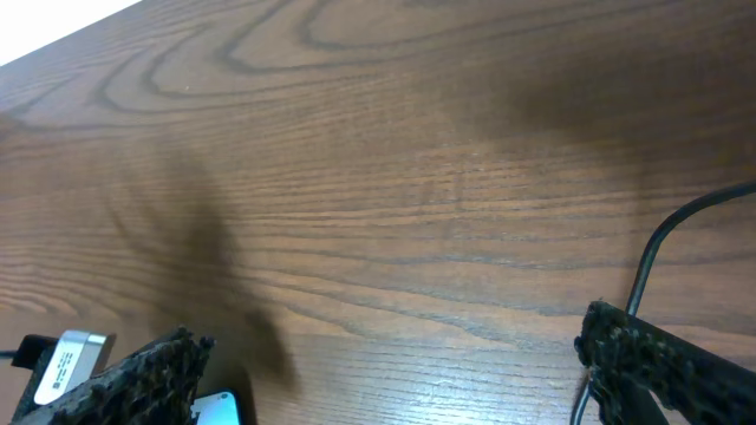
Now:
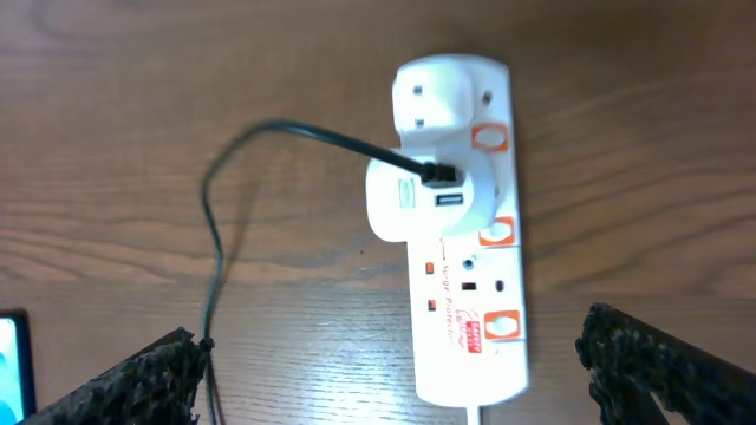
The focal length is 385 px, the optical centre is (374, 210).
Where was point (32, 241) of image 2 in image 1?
[288, 284]
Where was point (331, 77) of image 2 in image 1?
out of view
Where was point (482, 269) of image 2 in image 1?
out of view
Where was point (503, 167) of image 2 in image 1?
out of view
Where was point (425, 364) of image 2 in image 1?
out of view
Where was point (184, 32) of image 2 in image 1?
[516, 25]
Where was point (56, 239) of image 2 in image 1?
[321, 282]
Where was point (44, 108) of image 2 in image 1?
[310, 129]
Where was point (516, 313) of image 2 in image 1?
out of view
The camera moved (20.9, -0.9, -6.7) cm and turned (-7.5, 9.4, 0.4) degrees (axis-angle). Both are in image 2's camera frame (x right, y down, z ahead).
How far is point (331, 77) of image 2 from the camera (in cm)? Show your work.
In image 1: out of view, so can't triangulate
Estimated depth ~ 27.8 cm
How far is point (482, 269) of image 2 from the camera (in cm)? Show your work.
In image 1: out of view, so can't triangulate
Estimated depth ~ 22.4 cm
